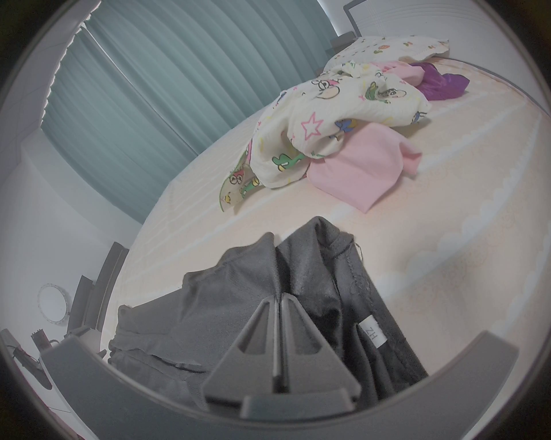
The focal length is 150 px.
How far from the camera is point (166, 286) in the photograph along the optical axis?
22.2 centimetres

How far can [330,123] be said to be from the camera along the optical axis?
0.371 feet

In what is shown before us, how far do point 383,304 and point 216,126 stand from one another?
158.4 centimetres

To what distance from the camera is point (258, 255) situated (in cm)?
13.1

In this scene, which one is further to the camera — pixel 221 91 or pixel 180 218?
pixel 221 91

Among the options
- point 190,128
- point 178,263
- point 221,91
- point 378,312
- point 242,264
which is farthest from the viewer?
point 190,128

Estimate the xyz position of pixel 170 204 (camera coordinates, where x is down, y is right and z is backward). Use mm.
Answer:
(-72, -465, -572)

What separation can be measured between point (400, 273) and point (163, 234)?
0.53 metres

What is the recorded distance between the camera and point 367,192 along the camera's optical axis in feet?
0.39

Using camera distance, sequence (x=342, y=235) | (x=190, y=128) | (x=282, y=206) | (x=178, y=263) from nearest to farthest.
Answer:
(x=342, y=235)
(x=282, y=206)
(x=178, y=263)
(x=190, y=128)

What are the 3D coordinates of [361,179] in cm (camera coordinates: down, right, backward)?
(-3.8, 8.0, -12.4)

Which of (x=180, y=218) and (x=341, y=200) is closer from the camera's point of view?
(x=341, y=200)

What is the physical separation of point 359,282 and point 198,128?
1.62 meters

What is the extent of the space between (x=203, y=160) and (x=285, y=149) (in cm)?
74.2

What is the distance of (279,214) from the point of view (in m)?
0.18

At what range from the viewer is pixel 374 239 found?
10.5 centimetres

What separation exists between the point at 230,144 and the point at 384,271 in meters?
0.68

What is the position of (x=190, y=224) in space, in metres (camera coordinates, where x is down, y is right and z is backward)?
(0.009, -0.190, -0.304)

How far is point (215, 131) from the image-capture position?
1225 millimetres

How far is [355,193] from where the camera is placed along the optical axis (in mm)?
126

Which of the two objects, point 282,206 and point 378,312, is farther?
point 282,206

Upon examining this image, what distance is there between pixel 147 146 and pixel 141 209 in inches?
40.61

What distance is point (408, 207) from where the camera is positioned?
100mm
